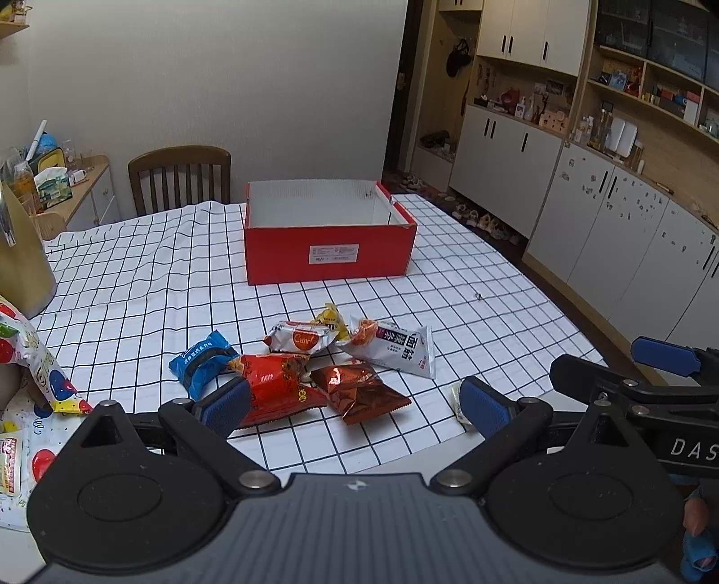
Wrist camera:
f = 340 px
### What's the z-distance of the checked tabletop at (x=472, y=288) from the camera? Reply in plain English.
The camera is separated from the checked tabletop at (x=472, y=288) by 60.2 cm.

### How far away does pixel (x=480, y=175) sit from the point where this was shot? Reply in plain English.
In this image, the depth of pixel (x=480, y=175) is roughly 245.8 cm.

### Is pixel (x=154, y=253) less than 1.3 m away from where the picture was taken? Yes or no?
yes

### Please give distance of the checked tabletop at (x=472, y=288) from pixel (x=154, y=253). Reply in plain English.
The direct distance between the checked tabletop at (x=472, y=288) and pixel (x=154, y=253) works out to 61.6 cm.

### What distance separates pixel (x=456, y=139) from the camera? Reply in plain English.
Pixel (x=456, y=139) has a depth from the camera of 284.8 cm.

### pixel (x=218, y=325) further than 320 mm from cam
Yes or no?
yes

